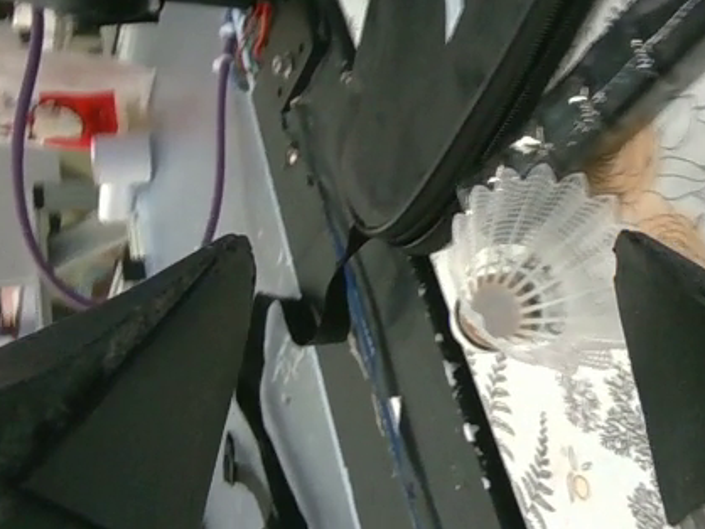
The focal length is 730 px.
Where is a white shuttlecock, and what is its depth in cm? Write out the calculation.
Position in the image: (537, 231)
Edges: (532, 171), (535, 363)
Span in the image = sqrt((535 - 532)^2 + (363 - 171)^2) = 192 px
True span ≈ 6.6 cm
Distance = focal length * true span / span in the image = 730 * 6.6 / 192 = 25.1 cm
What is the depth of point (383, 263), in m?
0.36
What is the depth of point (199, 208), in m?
0.62
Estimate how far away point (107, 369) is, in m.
0.08
